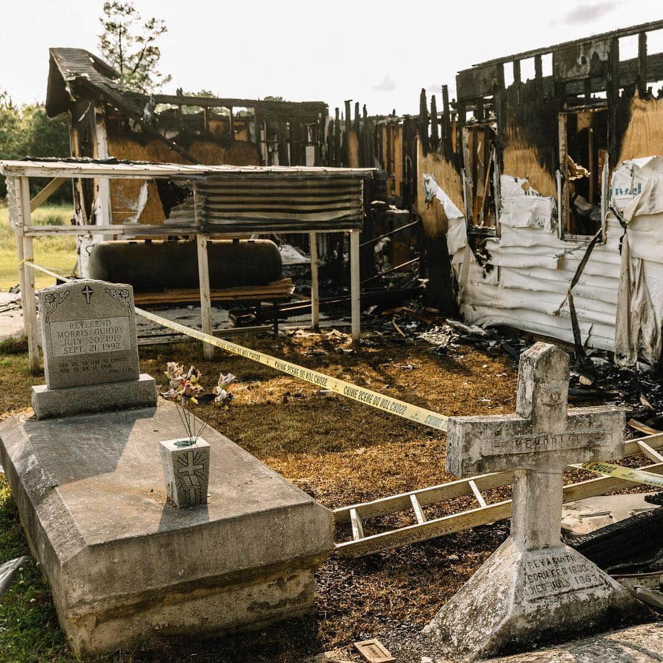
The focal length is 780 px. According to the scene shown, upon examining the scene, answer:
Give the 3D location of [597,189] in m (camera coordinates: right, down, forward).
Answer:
(4.34, -2.32, 12.70)

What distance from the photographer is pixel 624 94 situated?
9727mm

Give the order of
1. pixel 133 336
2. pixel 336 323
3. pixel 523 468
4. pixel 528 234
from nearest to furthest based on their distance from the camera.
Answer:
pixel 523 468 < pixel 133 336 < pixel 528 234 < pixel 336 323

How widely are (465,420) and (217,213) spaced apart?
7.89m

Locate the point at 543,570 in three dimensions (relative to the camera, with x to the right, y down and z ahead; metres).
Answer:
(1.07, 1.21, 3.91)

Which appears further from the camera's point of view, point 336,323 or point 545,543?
point 336,323

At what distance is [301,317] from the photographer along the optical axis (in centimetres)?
1509

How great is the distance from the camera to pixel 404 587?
486 centimetres

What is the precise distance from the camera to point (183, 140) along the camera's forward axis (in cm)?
1847

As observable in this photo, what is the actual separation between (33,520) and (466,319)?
389 inches

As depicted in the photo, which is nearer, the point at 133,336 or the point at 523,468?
the point at 523,468

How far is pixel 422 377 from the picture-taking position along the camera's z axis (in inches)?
415

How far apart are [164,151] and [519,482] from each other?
15715 millimetres

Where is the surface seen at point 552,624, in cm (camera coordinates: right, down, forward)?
(109, 145, 385)

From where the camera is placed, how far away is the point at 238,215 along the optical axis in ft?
36.7

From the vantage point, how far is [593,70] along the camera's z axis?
10.2m

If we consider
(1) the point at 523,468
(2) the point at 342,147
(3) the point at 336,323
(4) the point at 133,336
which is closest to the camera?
(1) the point at 523,468

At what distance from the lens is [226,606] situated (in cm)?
436

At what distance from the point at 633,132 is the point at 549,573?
7.33 metres

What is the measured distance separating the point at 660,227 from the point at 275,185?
5334mm

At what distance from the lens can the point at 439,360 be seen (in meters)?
11.5

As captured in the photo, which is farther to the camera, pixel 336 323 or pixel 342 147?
pixel 342 147

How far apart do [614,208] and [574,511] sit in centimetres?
545
